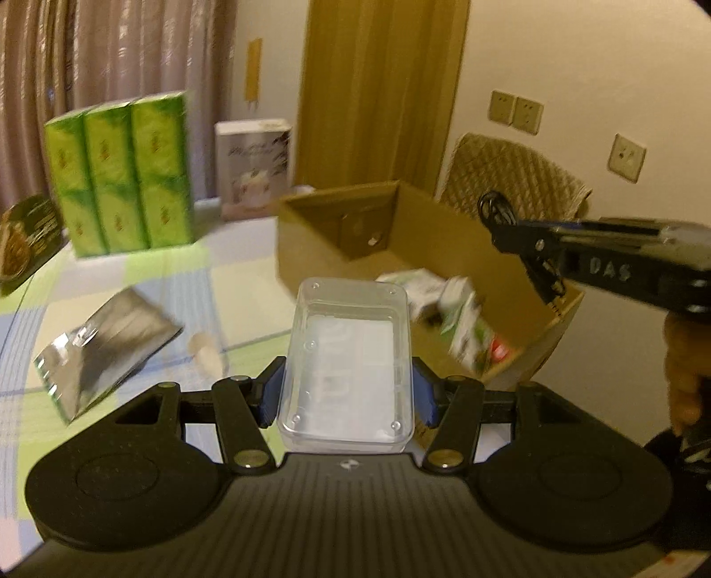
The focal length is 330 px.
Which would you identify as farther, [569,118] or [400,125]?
[400,125]

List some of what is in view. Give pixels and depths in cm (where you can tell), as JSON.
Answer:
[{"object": "round green tin", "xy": [24, 240]}, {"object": "white carton", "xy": [255, 166], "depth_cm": 56.1}, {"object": "clear plastic box", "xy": [349, 355]}, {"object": "cable", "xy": [496, 211]}, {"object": "pale spoon", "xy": [205, 353], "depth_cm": 33.9}, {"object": "silver foil pouch", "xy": [102, 342], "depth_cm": 27.0}]

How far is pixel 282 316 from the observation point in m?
0.418

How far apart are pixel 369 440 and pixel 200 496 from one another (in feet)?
0.256

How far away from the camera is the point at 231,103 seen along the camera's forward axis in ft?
3.833

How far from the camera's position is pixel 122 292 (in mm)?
320

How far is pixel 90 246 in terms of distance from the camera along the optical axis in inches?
17.67

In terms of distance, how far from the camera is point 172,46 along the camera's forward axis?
3.145ft

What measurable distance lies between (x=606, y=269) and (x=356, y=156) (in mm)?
779

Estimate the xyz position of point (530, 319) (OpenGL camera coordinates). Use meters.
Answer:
(0.223, -0.046, -0.368)

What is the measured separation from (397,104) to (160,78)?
40.06 inches

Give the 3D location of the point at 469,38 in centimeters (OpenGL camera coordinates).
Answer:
(35.3, 72.5, -74.1)

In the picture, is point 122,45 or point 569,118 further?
point 122,45

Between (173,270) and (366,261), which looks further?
(366,261)

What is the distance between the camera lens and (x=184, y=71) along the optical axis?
1.044 m

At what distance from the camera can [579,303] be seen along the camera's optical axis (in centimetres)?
29.9

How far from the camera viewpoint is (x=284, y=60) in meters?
0.692

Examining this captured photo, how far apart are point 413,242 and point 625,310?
0.566 meters
